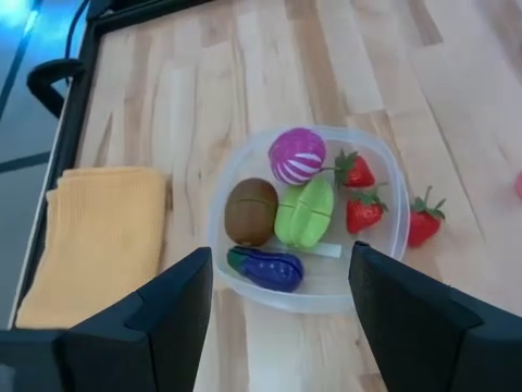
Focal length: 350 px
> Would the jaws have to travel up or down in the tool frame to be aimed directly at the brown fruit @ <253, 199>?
It's down in the gripper's frame.
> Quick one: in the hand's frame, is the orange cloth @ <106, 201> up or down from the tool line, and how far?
The gripper should go 8.1 centimetres down.
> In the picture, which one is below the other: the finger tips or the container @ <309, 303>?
The container @ <309, 303> appears below the finger tips in the picture.
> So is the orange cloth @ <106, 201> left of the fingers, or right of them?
Looks like left.
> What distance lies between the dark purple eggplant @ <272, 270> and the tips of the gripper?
Looks like 19.8 centimetres.
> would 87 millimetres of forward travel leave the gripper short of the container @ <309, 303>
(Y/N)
Y
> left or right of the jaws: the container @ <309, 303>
Right for the container @ <309, 303>.
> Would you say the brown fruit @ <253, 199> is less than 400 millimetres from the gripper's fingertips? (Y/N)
Y
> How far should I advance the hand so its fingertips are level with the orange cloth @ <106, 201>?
About 27.1 centimetres, forward only.
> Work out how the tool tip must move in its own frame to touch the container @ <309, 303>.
Move 3.8 centimetres right, 11.2 centimetres down and 13.1 centimetres forward.
